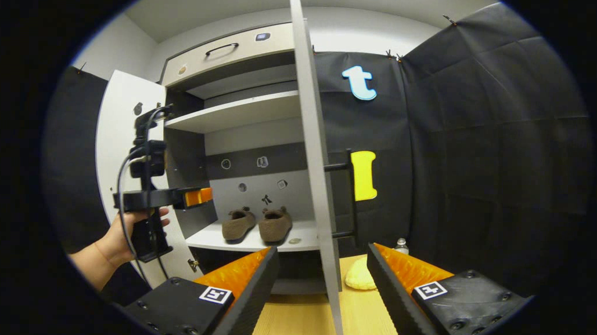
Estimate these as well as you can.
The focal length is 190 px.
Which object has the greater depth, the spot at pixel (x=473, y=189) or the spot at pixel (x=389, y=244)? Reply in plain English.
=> Out of the spot at pixel (x=473, y=189) and the spot at pixel (x=389, y=244), the one further from the camera is the spot at pixel (x=389, y=244).
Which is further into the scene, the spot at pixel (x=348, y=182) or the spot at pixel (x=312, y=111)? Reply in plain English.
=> Of the spot at pixel (x=348, y=182) and the spot at pixel (x=312, y=111), the more remote from the camera is the spot at pixel (x=348, y=182).
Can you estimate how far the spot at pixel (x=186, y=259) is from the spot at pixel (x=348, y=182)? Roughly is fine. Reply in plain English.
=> The estimated distance from the spot at pixel (x=186, y=259) to the spot at pixel (x=348, y=182) is 904mm.
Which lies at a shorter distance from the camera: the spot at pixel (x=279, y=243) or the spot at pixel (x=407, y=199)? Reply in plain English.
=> Weighing the spot at pixel (x=279, y=243) against the spot at pixel (x=407, y=199) for camera distance, the nearer is the spot at pixel (x=279, y=243).
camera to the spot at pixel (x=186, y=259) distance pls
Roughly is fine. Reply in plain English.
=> From the lens, the spot at pixel (x=186, y=259) is about 466mm away.
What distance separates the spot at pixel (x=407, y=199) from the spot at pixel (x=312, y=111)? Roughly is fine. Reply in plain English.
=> The spot at pixel (x=407, y=199) and the spot at pixel (x=312, y=111) are 1114mm apart.
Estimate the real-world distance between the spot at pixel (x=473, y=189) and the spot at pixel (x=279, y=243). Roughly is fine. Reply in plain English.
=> The Euclidean distance from the spot at pixel (x=473, y=189) to the spot at pixel (x=279, y=243) measures 850mm.
